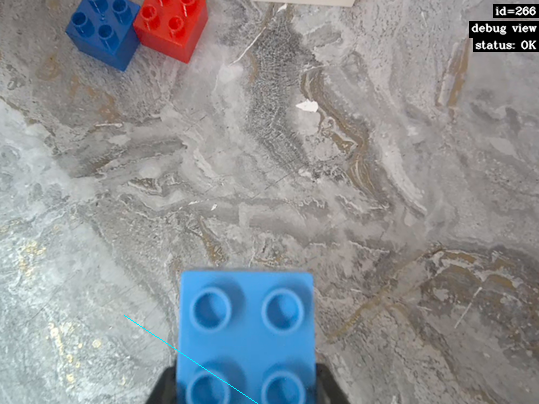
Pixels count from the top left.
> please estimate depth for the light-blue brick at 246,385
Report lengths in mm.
80 mm
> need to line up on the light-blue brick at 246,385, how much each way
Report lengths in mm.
1 mm to the left and 15 mm up
